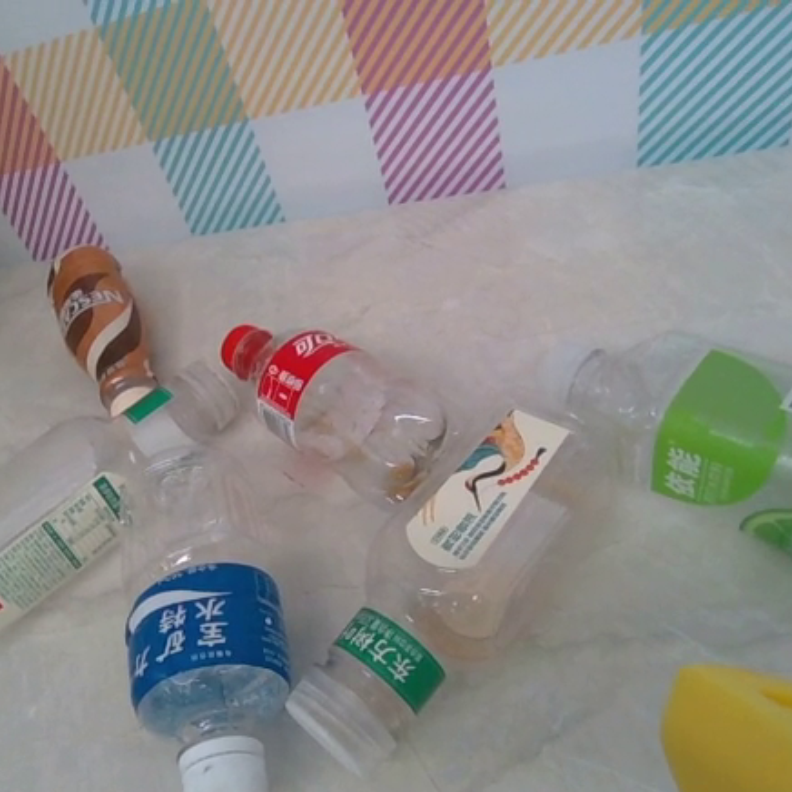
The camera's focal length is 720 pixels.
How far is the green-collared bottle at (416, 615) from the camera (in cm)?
27.0
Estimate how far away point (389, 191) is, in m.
0.543
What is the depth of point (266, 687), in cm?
27.1
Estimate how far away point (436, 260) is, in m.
0.473
